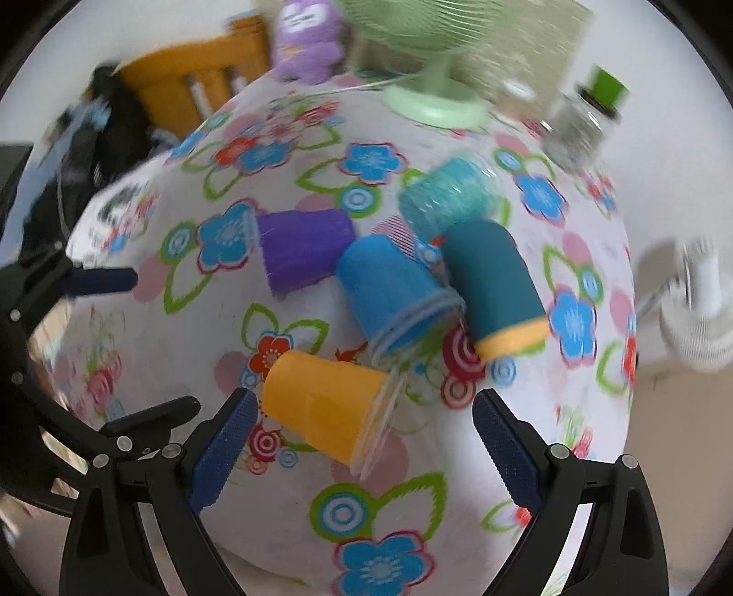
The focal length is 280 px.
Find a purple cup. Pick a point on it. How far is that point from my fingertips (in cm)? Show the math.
Where the fingertips would meet: pixel (366, 391), depth ≈ 12.9 cm
Purple cup: pixel (303, 245), depth ≈ 19.3 cm
Forward = object depth - fingertip depth = 19.3 - 12.9 = 6.4 cm
Right of the fingertips ≈ -4.4 cm
Down from the fingertips ≈ -8.5 cm
Total distance = sqrt(forward^2 + right^2 + down^2) = sqrt(6.4^2 + (-4.4)^2 + (-8.5)^2) = 11.5 cm
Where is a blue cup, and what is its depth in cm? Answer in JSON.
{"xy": [395, 299], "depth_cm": 17.0}
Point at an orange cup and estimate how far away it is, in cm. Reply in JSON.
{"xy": [339, 406], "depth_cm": 15.0}
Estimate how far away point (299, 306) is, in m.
0.24
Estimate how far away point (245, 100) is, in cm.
35.9
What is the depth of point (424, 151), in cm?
30.6
